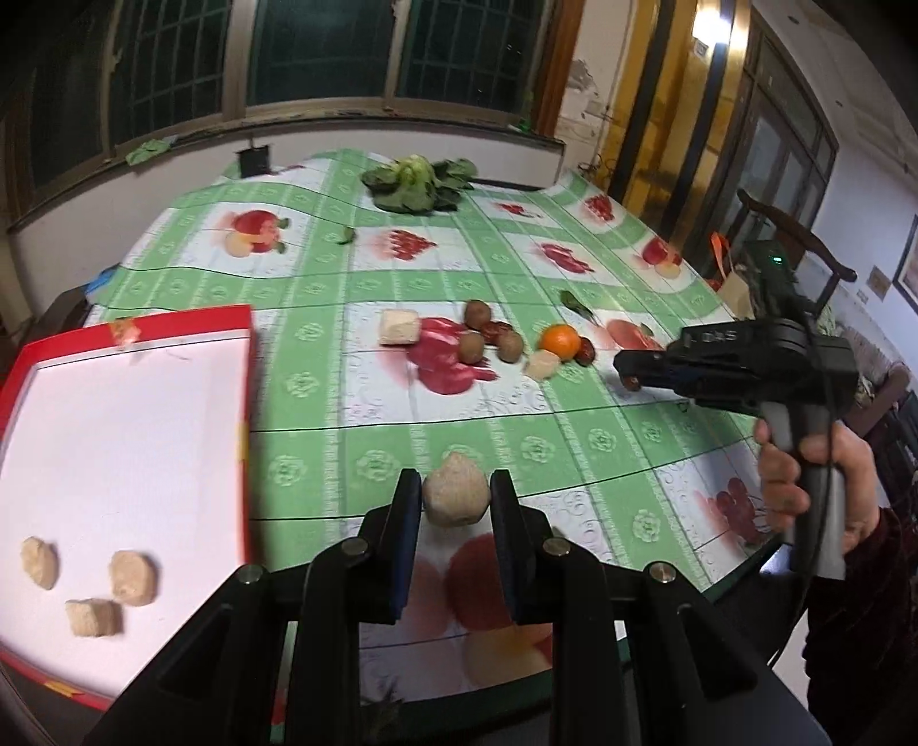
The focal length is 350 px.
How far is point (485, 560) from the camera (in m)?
0.16
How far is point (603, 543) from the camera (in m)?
0.17
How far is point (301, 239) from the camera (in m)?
0.36
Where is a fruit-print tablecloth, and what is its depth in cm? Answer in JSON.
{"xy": [322, 401], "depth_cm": 21.3}
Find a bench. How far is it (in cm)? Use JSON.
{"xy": [603, 401], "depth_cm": 25.3}
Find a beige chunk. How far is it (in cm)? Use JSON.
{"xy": [455, 496], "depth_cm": 11.8}
